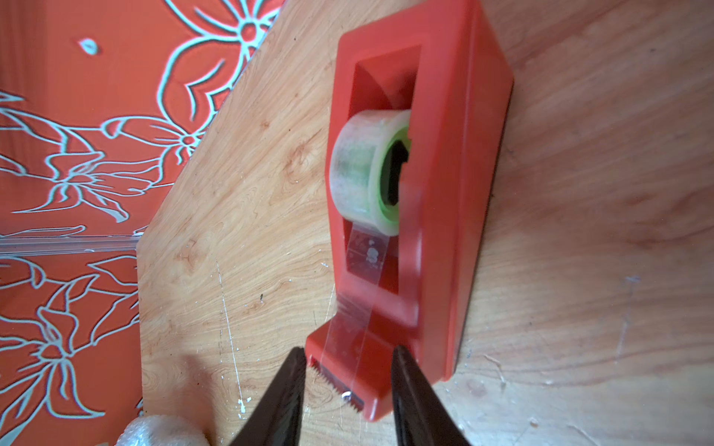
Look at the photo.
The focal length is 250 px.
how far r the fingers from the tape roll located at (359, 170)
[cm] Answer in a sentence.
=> The Euclidean distance from the gripper fingertips to the tape roll located at (359, 170) is 6.7 centimeters.
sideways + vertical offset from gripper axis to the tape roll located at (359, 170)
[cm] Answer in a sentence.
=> It's 0.2 centimeters to the right and 6.3 centimeters up in the gripper's frame.
